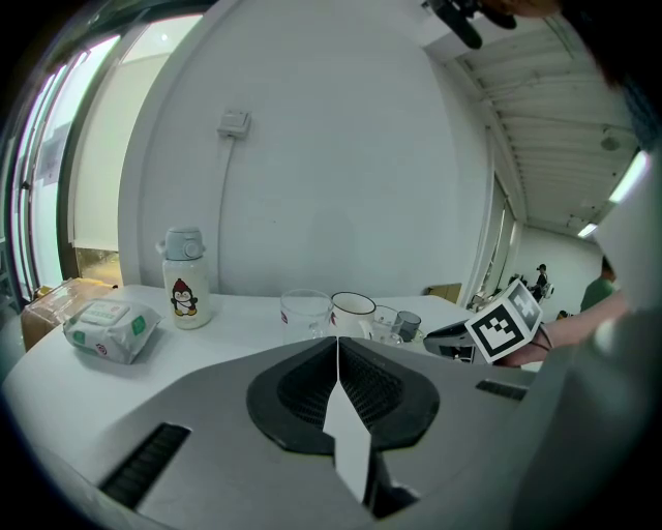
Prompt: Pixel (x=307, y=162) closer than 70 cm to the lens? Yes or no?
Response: Yes.

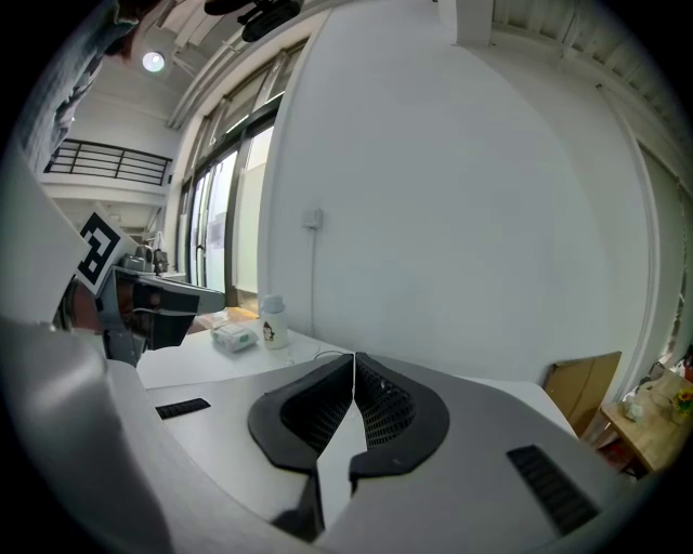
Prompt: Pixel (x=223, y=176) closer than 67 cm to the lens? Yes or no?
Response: No.

